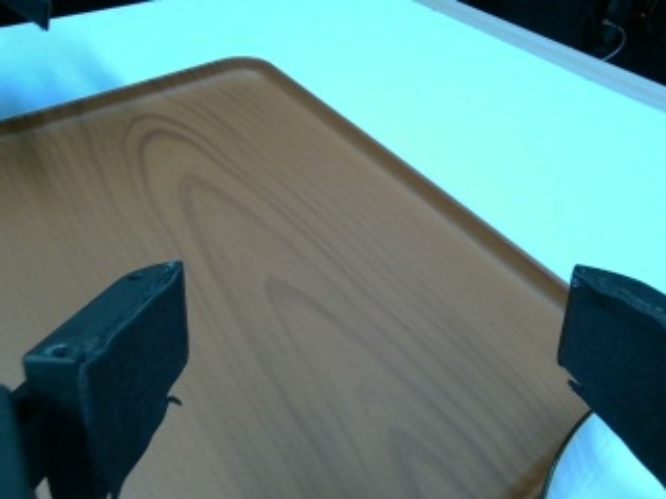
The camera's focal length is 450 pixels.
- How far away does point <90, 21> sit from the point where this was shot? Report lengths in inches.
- 18.8 in
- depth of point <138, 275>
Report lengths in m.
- 0.087 m
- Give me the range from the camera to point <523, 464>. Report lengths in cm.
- 17.9 cm
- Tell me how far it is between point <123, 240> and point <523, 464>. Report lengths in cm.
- 23.3 cm
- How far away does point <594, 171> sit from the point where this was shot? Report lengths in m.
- 0.315 m
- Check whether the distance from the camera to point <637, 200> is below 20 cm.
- No
